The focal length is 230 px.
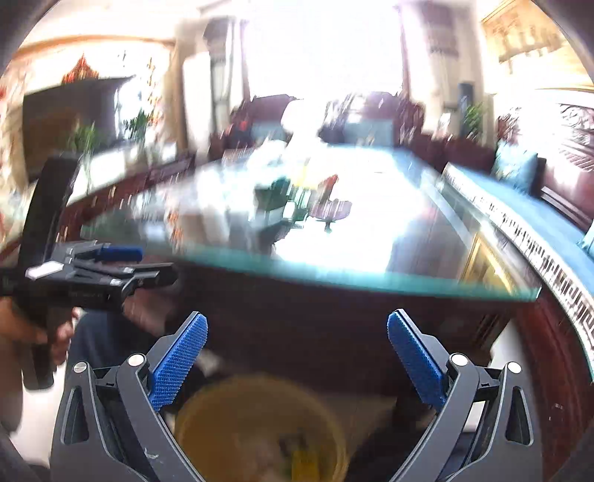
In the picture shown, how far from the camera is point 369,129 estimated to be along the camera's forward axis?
1.96 metres

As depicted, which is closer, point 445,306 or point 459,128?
point 445,306

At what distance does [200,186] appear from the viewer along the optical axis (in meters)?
0.65

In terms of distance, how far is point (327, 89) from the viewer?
212.0cm

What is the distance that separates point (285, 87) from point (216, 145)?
44.07 inches

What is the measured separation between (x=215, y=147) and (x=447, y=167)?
2.12m

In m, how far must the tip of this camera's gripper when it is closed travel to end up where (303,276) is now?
0.12

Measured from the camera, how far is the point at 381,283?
0.22 m

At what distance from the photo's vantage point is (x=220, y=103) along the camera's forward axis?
2.28 metres

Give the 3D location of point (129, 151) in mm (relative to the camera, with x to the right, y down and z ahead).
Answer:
(-1716, -1018, 1727)

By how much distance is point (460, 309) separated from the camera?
7.85 inches

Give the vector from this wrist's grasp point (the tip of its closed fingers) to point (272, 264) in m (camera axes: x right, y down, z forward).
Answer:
(-0.028, -0.019, 0.133)

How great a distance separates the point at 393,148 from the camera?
2.02m

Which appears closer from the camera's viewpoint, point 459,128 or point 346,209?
point 346,209

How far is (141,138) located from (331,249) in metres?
2.54

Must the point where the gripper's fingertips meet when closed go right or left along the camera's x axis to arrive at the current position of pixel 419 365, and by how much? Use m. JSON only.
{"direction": "right", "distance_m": 0.050}

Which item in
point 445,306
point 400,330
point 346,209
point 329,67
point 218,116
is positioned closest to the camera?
point 400,330

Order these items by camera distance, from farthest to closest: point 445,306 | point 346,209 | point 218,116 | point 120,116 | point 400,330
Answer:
1. point 218,116
2. point 120,116
3. point 346,209
4. point 445,306
5. point 400,330

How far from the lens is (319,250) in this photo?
284 mm

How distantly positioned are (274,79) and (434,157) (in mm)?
2039

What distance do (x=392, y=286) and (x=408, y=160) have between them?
96.6 cm

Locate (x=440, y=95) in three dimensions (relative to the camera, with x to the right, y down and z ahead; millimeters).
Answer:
(1525, -1628, 1633)

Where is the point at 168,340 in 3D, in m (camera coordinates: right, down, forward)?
(-0.055, 0.039, 0.082)

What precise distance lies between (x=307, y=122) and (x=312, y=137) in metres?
0.09

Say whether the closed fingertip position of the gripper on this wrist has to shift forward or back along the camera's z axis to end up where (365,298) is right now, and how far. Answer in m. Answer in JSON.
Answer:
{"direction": "forward", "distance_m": 0.103}

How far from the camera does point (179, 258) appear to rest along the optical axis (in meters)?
0.29

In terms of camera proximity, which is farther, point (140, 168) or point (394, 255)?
point (140, 168)
